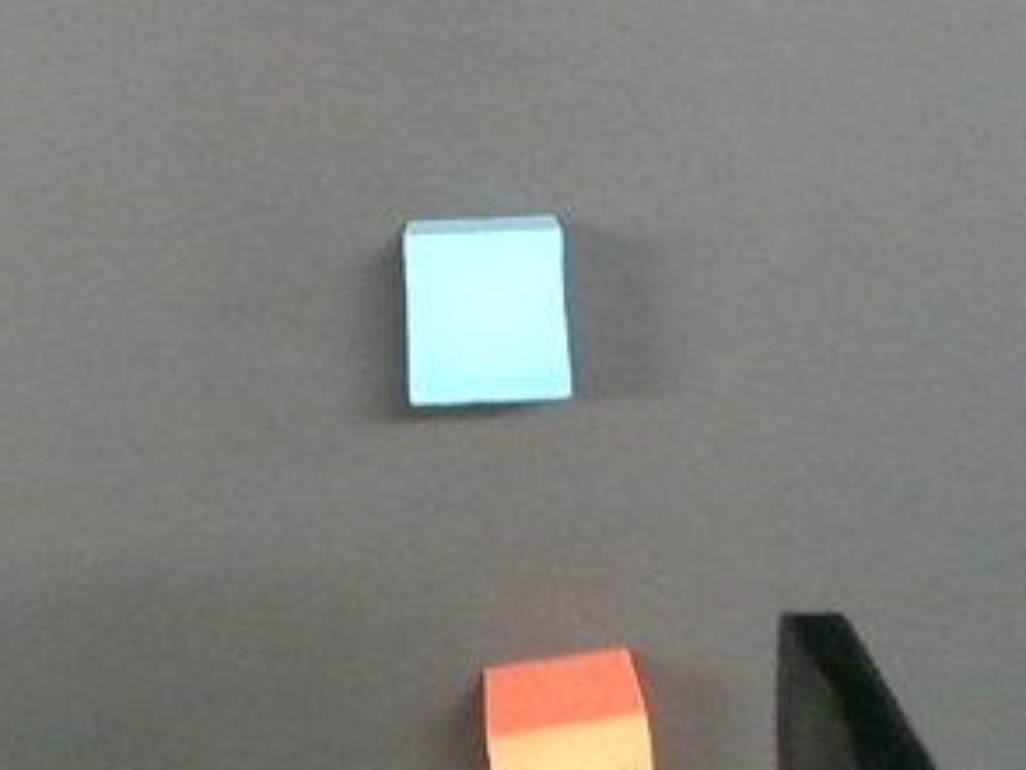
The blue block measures 6.2 centimetres across.
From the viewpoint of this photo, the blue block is 51.2 centimetres away.
